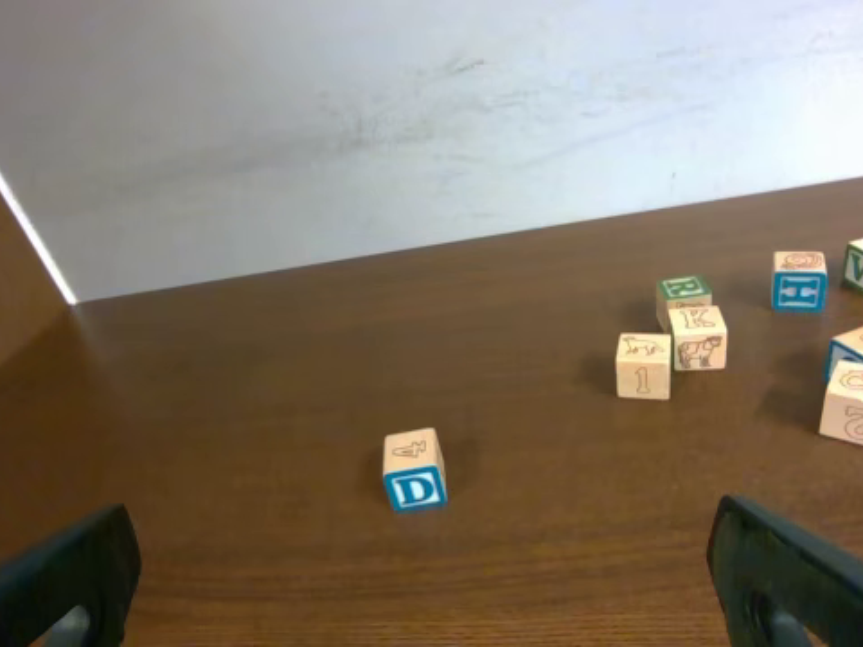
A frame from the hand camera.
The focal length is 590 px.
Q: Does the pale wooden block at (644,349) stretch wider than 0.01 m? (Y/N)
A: Y
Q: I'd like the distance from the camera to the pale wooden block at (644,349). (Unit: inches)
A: ~13.8 in
